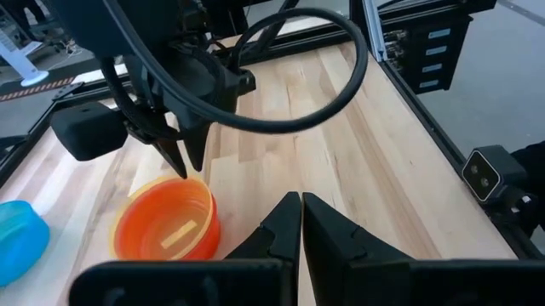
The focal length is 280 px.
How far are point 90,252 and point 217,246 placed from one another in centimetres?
21.3

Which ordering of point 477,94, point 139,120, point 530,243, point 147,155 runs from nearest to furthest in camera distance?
point 139,120
point 530,243
point 147,155
point 477,94

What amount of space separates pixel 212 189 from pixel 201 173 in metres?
0.046

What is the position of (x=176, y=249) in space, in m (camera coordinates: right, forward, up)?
(-0.127, 0.356, -0.122)

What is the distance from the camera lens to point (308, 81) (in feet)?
1.894

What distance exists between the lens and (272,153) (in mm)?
460

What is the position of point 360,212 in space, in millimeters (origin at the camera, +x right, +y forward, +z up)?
(109, 349, -73)

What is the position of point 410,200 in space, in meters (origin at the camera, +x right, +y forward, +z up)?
(0.170, 0.342, -0.056)

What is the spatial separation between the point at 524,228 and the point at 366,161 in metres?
0.186

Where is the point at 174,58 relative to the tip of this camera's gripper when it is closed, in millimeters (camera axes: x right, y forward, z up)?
(-80, 81, 87)

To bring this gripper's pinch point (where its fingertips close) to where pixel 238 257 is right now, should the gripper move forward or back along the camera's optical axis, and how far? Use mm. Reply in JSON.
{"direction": "back", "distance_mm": 49}

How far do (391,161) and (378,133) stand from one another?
62 millimetres

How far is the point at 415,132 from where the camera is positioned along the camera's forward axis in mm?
414

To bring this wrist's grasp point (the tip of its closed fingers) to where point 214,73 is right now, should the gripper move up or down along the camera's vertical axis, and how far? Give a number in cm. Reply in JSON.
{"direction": "up", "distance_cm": 7.7}

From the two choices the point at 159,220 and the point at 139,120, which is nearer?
the point at 139,120

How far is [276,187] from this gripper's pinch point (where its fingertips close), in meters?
0.301

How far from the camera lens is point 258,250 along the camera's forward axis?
6.2cm

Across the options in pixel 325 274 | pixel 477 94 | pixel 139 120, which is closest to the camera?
pixel 325 274

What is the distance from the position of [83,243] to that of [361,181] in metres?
0.431

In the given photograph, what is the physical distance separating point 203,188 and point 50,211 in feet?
1.098

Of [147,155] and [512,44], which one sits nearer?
[147,155]

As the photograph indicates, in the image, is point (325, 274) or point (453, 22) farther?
point (453, 22)

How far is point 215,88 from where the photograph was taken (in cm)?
18.9

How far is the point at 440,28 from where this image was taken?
642 millimetres

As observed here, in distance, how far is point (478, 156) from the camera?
0.300 m

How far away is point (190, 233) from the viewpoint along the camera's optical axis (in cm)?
36.7

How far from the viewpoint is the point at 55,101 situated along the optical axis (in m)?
0.745
